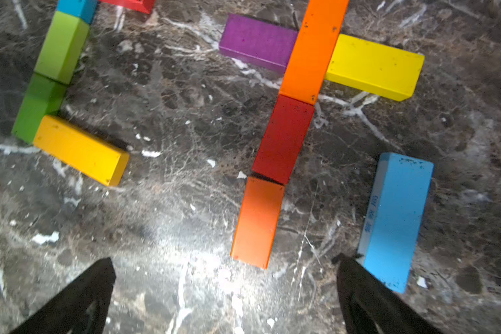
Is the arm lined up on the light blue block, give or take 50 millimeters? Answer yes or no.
No.

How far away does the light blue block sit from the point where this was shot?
Approximately 155 millimeters.

